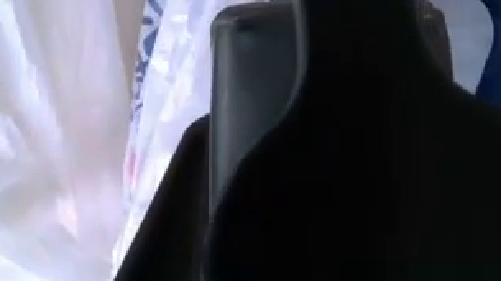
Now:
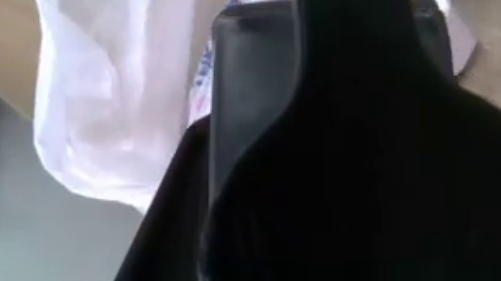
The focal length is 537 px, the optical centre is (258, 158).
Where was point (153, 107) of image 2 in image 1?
[88, 148]
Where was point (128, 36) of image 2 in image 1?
[14, 60]
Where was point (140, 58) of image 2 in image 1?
[45, 86]
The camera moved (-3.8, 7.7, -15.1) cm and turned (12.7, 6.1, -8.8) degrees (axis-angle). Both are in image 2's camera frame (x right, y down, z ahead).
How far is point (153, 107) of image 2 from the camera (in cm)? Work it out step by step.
Match in image 1: (88, 148)
Lens distortion: small
Corrected for the turn = (88, 148) rotated by (-12.7, -6.1, 8.8) degrees = (14, 238)
Parallax in x = 14 - 153 = -139 px
Pixels from centre = 14 - 258 = -244 px
Depth = (focal length * move right - pixels from centre * move ahead) / parallax = (537 * (-3.8) - (-244) * (-15.1)) / (-139) = (-2040.6 - 3684.4) / (-139) = -5725 / (-139) = 41.2 cm
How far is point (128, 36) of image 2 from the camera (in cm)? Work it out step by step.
Match in image 1: (14, 60)
Lens distortion: small
Corrected for the turn = (14, 60) rotated by (-12.7, -6.1, 8.8) degrees = (-42, 136)
Parallax in x = -42 - 128 = -170 px
Pixels from centre = -42 - 258 = -300 px
Depth = (focal length * move right - pixels from centre * move ahead) / parallax = (537 * (-3.8) - (-300) * (-15.1)) / (-170) = (-2040.6 - 4530) / (-170) = -6570.6 / (-170) = 38.7 cm
